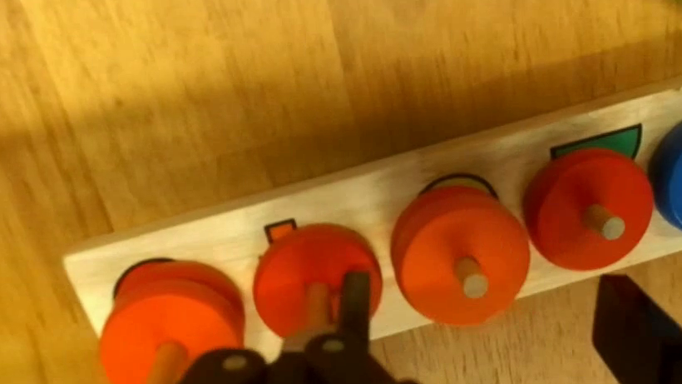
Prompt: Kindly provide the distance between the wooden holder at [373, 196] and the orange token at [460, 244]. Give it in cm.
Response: 2.9

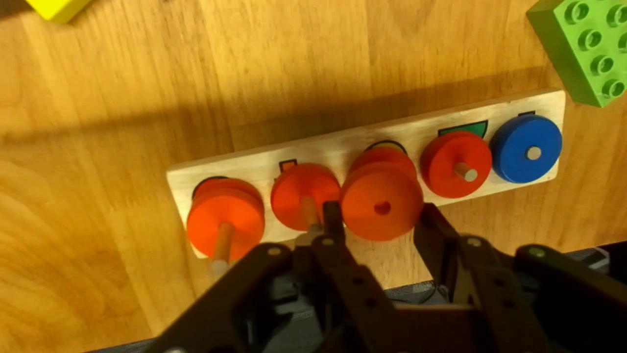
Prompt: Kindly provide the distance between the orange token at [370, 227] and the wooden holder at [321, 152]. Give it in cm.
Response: 4.5

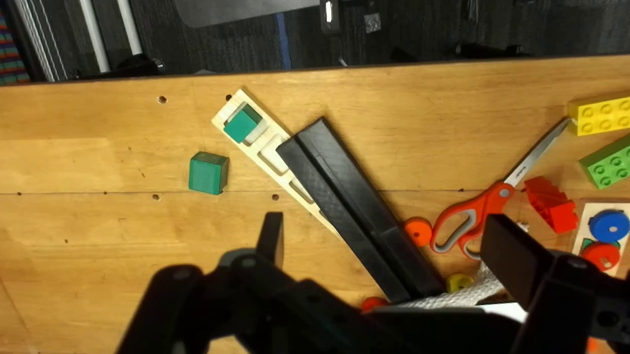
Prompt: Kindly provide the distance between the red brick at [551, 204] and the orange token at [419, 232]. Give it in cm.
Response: 14.1

